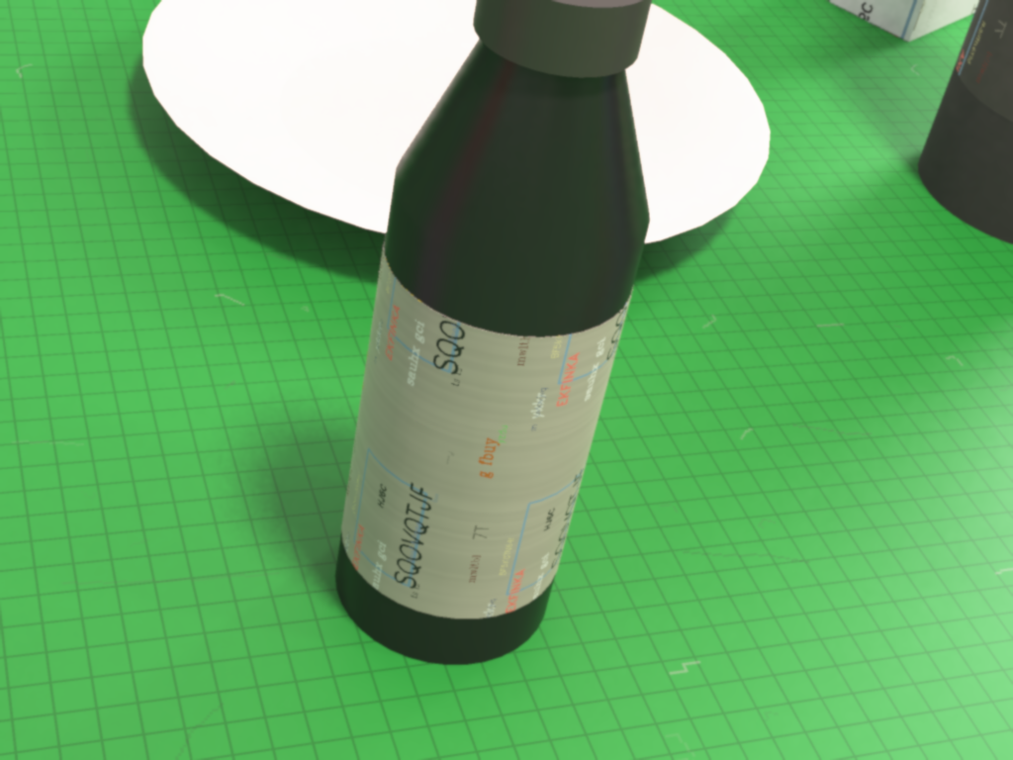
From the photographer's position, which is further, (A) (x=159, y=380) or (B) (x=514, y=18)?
(A) (x=159, y=380)

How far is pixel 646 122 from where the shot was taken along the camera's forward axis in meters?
0.542

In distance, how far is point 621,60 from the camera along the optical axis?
275 millimetres

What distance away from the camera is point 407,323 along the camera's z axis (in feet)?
0.993

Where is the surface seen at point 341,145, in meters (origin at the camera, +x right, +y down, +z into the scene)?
(-0.052, -0.073, 0.503)

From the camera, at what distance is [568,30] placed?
0.267 metres

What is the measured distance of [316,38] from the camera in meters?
0.551

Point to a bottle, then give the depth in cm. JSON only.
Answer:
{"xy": [495, 331], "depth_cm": 29.4}

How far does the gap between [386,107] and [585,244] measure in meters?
0.254

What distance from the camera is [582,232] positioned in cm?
28.6

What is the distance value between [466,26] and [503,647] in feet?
0.956

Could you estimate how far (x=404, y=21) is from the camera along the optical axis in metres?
0.572

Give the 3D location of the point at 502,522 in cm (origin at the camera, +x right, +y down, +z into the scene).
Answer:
(-0.1, 2.9, 32.5)

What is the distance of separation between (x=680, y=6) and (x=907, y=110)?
3.97 inches

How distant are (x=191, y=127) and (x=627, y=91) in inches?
8.25

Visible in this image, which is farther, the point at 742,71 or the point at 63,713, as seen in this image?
the point at 742,71

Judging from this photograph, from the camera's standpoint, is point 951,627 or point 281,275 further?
point 281,275

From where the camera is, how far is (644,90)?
1.822 ft
